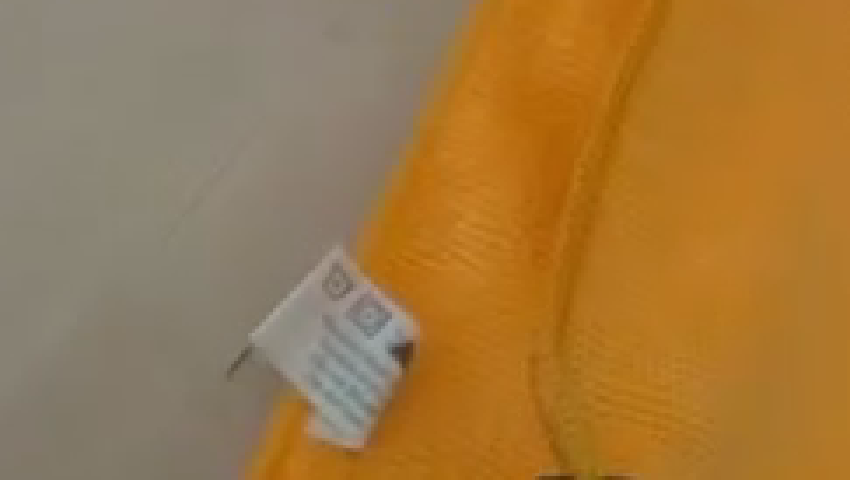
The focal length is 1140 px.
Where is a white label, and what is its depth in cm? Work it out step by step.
Location: (334, 355)
Edge pixels: (283, 297), (387, 401)
Size in pixels = √((387 - 283)² + (401 - 297)²) = 147 px
Physical size ≈ 2.4 cm
Depth = focal length · physical size / size in pixels = 1140 · 2.4 / 147 = 18.6 cm
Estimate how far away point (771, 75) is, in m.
0.198
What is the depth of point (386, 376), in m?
0.176
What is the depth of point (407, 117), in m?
0.192
